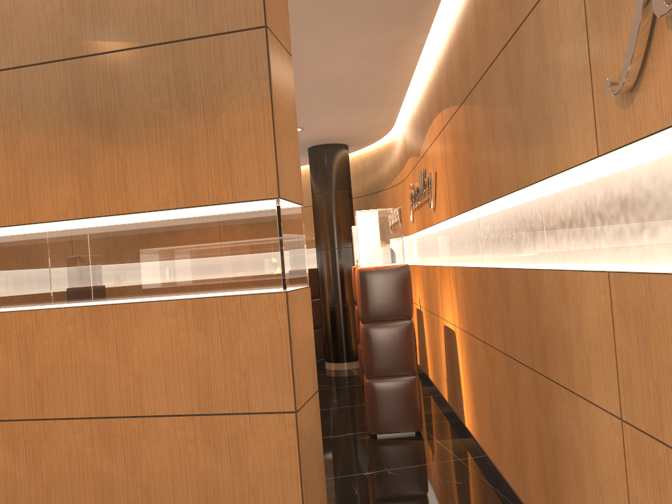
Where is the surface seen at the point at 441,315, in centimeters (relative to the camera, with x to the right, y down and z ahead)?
(103, 62, 571)

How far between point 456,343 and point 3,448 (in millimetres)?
3460

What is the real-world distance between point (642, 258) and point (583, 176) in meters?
0.48

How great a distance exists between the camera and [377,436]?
515 cm

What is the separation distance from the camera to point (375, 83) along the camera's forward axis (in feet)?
19.1

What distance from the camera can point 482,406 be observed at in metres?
4.19

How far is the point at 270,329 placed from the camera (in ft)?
8.23

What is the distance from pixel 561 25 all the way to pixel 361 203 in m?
7.18

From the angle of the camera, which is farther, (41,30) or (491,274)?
(491,274)

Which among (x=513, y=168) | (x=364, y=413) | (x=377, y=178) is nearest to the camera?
(x=513, y=168)

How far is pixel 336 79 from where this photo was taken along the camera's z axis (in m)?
5.59

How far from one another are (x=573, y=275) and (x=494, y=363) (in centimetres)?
153

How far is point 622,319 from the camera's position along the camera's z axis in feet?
6.41

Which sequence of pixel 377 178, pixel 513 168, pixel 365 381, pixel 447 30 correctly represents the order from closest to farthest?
1. pixel 513 168
2. pixel 447 30
3. pixel 365 381
4. pixel 377 178

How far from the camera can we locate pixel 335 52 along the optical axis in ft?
15.9

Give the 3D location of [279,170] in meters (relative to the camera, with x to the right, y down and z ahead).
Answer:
(-0.24, -0.35, 2.53)

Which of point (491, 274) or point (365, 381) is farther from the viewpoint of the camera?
point (365, 381)

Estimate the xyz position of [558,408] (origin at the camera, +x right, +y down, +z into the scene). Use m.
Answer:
(1.01, 0.71, 2.64)

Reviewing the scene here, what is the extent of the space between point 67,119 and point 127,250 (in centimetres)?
68

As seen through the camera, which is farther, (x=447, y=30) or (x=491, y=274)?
(x=447, y=30)

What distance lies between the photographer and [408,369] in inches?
200

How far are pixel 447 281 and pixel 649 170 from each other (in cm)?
354

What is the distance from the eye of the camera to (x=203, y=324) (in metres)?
2.57
